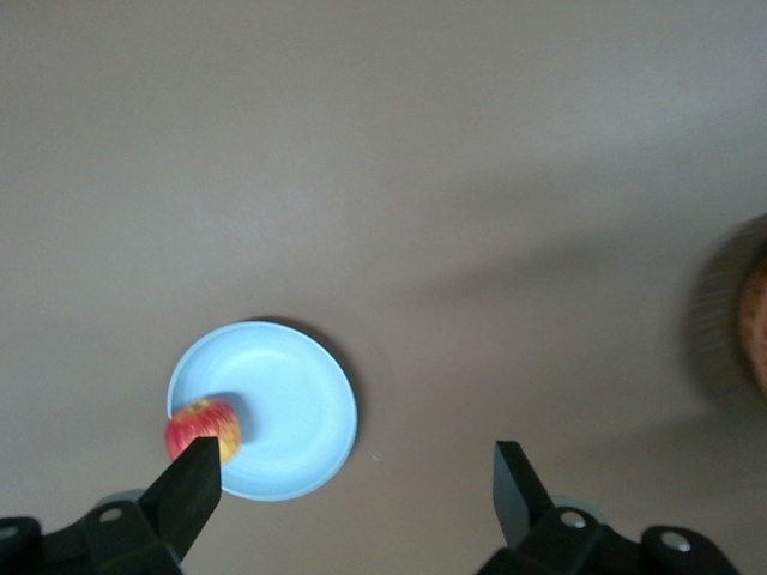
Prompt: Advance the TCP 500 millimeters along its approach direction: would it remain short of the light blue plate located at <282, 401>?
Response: nope

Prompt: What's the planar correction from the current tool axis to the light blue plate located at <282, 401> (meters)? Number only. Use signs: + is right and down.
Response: [-0.105, 0.087]

